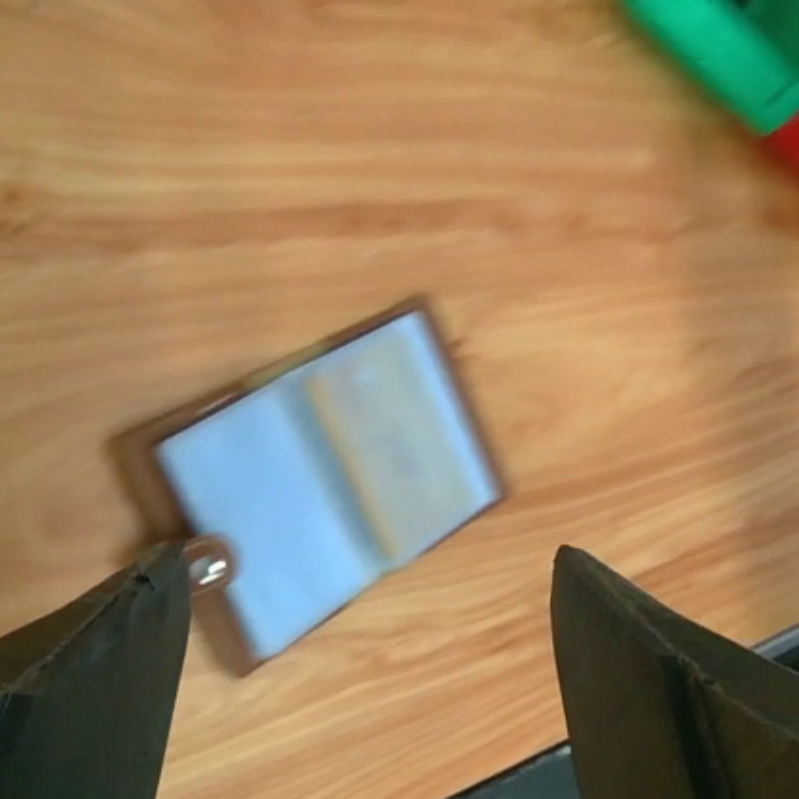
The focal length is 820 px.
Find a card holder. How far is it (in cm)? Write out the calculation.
Position in the image: (319, 465)
Opposite edges: (264, 369), (368, 584)
Apparent size = √((368 − 264)² + (584 − 369)²) = 239 px
Actual size ≈ 9.8 cm
Distance from the camera = focal length × actual size ÷ apparent size = 820 × 9.8 ÷ 239 = 33.6 cm
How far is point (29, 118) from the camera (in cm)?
28.9
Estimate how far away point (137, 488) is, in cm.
30.7
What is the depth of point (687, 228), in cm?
47.0
